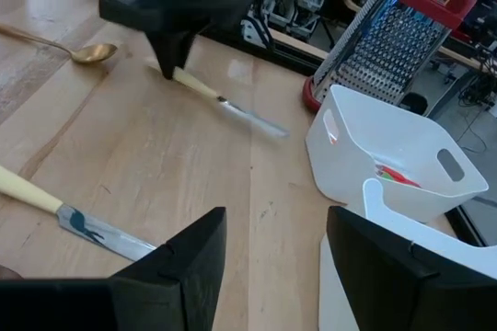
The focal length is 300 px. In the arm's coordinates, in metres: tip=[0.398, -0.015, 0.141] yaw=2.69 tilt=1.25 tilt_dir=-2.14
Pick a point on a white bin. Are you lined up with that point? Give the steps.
White bin: at (365, 133)
Going straight down, the gripper lands: below the picture
Offset right in the picture ≈ 0.221 m
Offset up in the picture ≈ 0.316 m
Picture right, in the arm's axes = (cos(yaw), sin(yaw)) = (cos(2.69), sin(2.69)) = (-0.900, 0.436)
Picture up, in the arm's axes = (-sin(yaw), cos(yaw)) = (-0.436, -0.900)
Move = offset right × picture right + offset up × picture up = 0.221 × (-0.900, 0.436) + 0.316 × (-0.436, -0.900) = (-0.337, -0.188) m
Goal = tip + move = (0.398, -0.015) + (-0.337, -0.188) = (0.061, -0.203) m
Distance to move = √((-0.337)² + (-0.188)²) = 0.386 m
Lined up (within 0.02 m)? 0.386 ≥ 0.02, so no
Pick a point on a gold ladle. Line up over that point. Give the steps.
Gold ladle: at (95, 53)
Going straight down, the gripper lands: below the picture
Offset right in the picture ≈ -0.171 m
Offset up in the picture ≈ 0.295 m
Picture right, in the arm's axes = (cos(yaw), sin(yaw)) = (cos(2.69), sin(2.69)) = (-0.900, 0.436)
Picture up, in the arm's axes = (-sin(yaw), cos(yaw)) = (-0.436, -0.900)
Move = offset right × picture right + offset up × picture up = -0.171 × (-0.900, 0.436) + 0.295 × (-0.436, -0.900) = (0.025, -0.340) m
Goal = tip + move = (0.398, -0.015) + (0.025, -0.340) = (0.423, -0.355) m
Distance to move = √(0.025² + (-0.340)²) = 0.341 m
Already lined up (within 0.02 m)? 0.341 ≥ 0.02, so no
